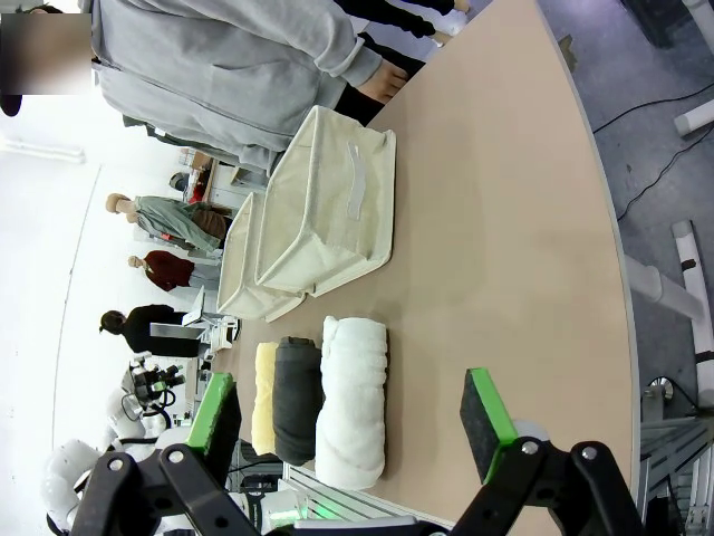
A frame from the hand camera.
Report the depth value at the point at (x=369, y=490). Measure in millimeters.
493 mm.
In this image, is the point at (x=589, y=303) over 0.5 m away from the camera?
Nope.
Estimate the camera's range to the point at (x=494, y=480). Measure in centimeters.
8.2 cm.
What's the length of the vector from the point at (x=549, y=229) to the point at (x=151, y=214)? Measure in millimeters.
2931 mm.
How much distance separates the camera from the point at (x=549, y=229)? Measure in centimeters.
32.7 cm.
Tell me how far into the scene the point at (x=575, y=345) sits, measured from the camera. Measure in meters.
0.285 m.
